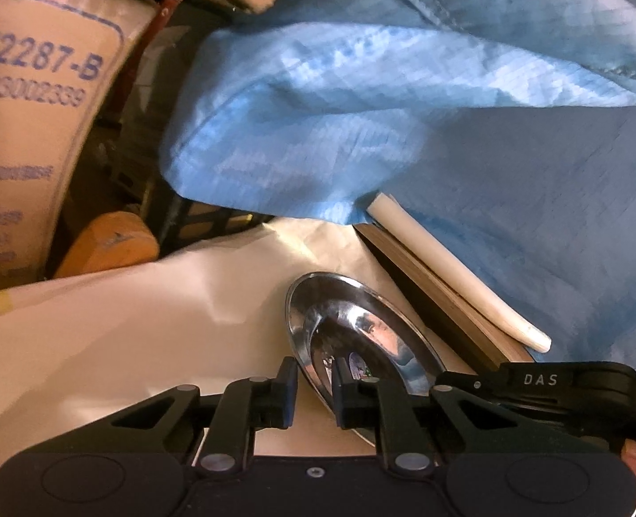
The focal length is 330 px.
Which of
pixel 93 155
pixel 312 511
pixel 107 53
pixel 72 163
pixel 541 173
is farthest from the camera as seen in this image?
pixel 93 155

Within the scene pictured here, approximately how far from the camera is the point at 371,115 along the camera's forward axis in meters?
0.19

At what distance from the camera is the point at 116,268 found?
0.417 feet

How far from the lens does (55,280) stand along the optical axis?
0.10 metres

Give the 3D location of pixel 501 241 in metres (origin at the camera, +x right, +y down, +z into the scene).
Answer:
(0.169, -0.019, 0.272)

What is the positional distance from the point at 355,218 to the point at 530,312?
0.21 meters

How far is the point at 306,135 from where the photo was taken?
0.18m

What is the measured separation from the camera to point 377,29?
10.7 centimetres

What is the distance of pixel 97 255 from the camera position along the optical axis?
11.9 centimetres

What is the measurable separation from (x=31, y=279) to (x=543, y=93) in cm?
29.1

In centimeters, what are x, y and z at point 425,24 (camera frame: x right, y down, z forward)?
(4.1, -9.1, 9.8)

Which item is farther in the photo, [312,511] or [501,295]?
[501,295]

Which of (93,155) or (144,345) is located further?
(93,155)

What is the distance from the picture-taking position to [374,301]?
0.808 ft

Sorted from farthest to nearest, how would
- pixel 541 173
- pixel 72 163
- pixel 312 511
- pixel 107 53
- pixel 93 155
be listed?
pixel 93 155 > pixel 541 173 > pixel 72 163 > pixel 107 53 > pixel 312 511

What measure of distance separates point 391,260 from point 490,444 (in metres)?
0.22

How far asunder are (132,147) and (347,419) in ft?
0.87

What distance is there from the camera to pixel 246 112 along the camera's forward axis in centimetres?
13.3

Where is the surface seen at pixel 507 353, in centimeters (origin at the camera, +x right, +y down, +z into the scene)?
(16.5, 7.9, 24.5)

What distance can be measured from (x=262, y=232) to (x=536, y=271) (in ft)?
0.85

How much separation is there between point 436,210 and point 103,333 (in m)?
0.26

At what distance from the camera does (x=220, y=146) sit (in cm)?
14.5

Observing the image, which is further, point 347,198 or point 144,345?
point 347,198
